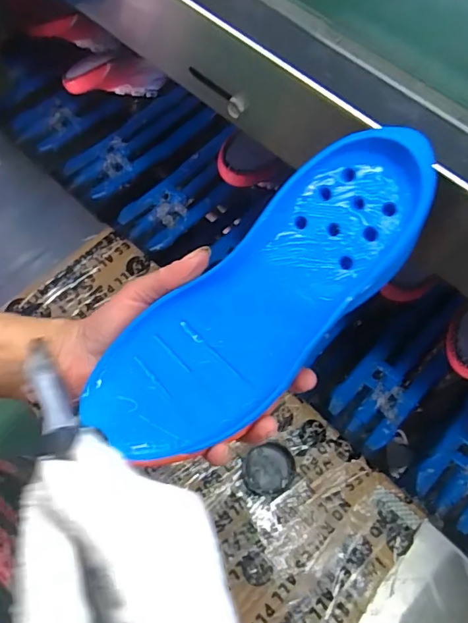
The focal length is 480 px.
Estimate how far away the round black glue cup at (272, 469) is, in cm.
55.9
